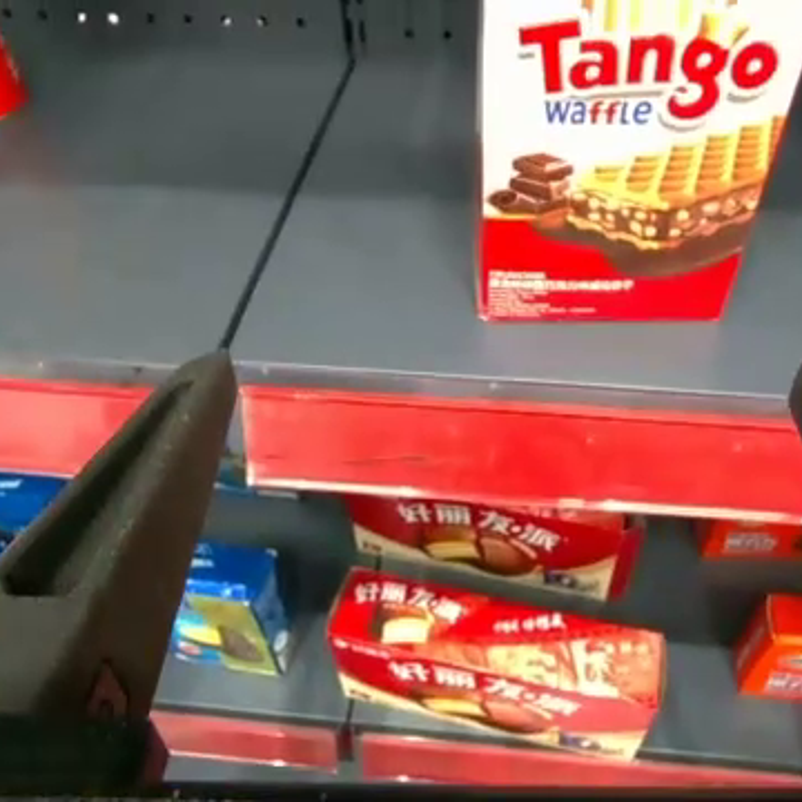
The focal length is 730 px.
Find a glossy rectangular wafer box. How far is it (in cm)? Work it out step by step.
Location: (538, 676)
Edge pixels: (327, 629), (658, 701)
Apparent size = √((658 − 327)² + (701 − 629)²) = 339 px
Physical size ≈ 23.9 cm
Distance = focal length × physical size / apparent size = 730 × 23.9 / 339 = 51.5 cm
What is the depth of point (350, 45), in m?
0.499
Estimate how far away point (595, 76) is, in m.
0.229
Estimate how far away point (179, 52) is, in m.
0.490
